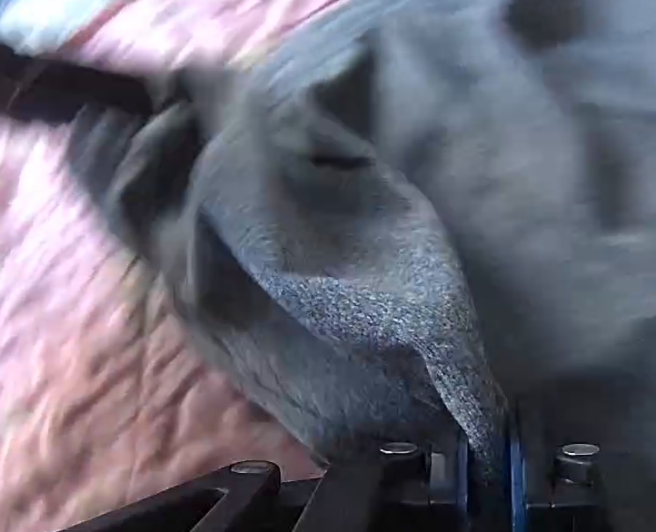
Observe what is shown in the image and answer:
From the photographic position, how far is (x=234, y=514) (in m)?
0.08

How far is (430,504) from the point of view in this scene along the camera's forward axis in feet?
0.29

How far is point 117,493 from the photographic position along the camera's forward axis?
0.732 feet

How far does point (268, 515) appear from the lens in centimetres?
8.8

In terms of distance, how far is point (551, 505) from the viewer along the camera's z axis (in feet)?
0.28
